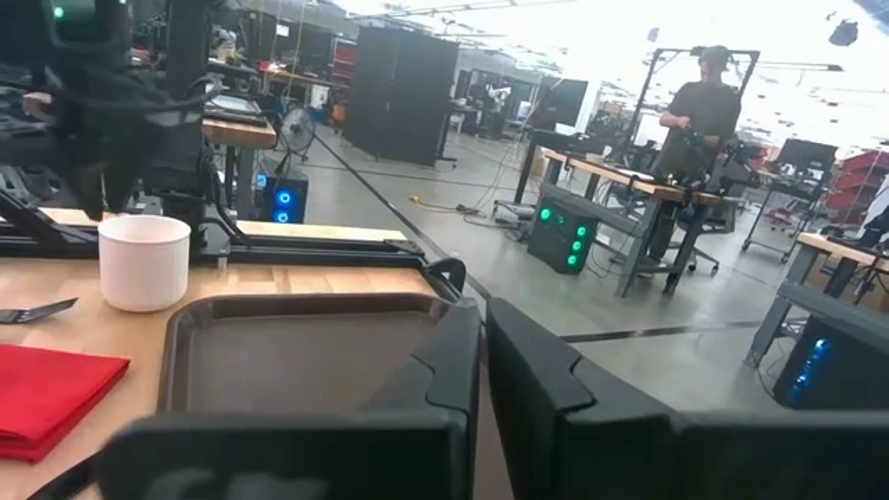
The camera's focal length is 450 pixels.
To line the gripper up with the napkin near [57, 382], it needs to move 0.327 meters to the left.
In the wrist camera image, the vertical offset of the napkin near [57, 382] from the gripper's pointing line is 0.177 meters down.
